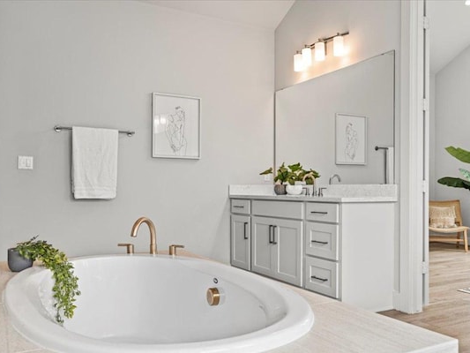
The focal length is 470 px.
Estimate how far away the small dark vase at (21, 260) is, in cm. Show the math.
Edge pixels: (7, 261), (33, 261)
Real size: about 14.0 cm
Size in pixels = 33 - 7 = 26 px
Distance = focal length * real size / size in pixels = 470 * 14.0 / 26 = 253.1 cm
